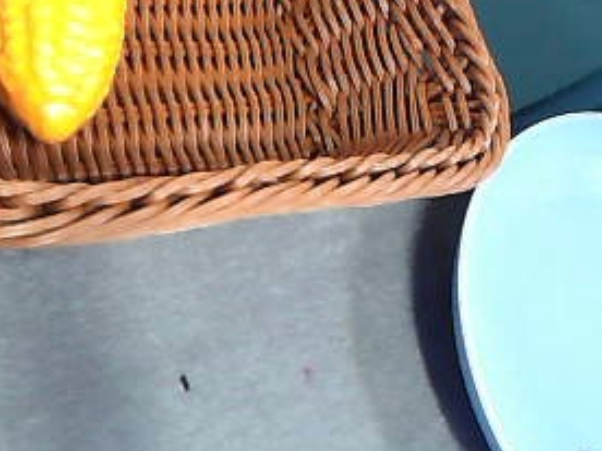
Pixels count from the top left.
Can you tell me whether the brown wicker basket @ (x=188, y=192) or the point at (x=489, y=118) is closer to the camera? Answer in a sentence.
The brown wicker basket @ (x=188, y=192) is closer.

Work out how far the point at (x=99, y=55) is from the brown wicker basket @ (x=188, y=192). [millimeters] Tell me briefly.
roughly 56 millimeters

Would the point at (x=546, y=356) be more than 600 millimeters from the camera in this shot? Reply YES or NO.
NO

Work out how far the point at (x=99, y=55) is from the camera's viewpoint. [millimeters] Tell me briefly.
Approximately 285 millimeters.

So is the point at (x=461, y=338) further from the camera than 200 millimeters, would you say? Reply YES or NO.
YES

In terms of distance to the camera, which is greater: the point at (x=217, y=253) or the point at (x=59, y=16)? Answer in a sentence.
That's the point at (x=217, y=253).

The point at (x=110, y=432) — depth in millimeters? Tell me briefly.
Close to 289 millimeters.

